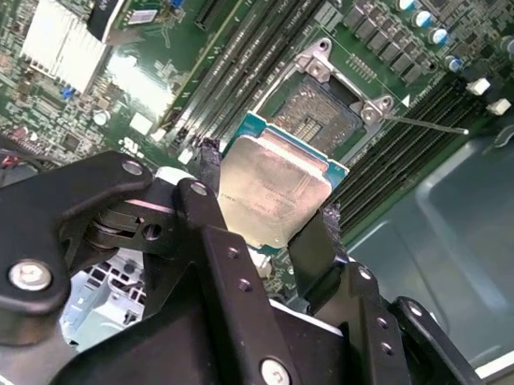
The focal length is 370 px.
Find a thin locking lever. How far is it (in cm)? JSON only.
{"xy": [422, 122], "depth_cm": 24.6}
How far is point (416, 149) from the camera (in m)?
0.256
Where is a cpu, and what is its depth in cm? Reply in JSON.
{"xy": [278, 182], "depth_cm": 14.2}
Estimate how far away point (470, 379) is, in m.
0.092
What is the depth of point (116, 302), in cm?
25.2
